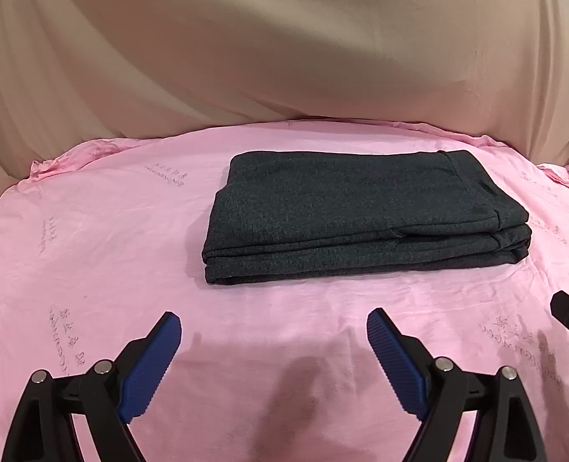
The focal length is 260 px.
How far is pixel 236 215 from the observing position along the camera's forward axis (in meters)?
0.217

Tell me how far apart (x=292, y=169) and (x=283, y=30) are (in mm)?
217

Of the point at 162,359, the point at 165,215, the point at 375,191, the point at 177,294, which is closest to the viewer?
the point at 162,359

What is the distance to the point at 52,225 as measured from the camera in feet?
0.901

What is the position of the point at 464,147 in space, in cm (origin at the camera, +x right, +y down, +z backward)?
(36.8, -17.1, -40.9)

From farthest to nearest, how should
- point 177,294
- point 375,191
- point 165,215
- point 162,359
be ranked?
point 165,215, point 375,191, point 177,294, point 162,359

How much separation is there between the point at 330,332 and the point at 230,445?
0.098m

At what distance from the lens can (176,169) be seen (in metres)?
0.379

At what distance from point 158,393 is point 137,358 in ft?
0.245

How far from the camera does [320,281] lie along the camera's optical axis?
199mm

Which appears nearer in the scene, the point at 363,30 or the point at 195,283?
the point at 195,283

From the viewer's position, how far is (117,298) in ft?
0.584

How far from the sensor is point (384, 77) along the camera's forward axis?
1.129ft

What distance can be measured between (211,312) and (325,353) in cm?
8.5

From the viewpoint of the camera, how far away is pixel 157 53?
0.302m

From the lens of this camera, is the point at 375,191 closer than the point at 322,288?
No

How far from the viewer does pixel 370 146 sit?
40.1 cm

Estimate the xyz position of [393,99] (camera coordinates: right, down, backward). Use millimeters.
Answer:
(195, -232, -384)

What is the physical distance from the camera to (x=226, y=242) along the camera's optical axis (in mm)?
203

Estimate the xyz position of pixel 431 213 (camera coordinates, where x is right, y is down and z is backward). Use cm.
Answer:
(12.8, -1.6, -19.7)

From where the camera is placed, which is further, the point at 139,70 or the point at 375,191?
the point at 139,70

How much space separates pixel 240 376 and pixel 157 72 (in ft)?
1.460

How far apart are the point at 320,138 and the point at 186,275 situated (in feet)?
1.059
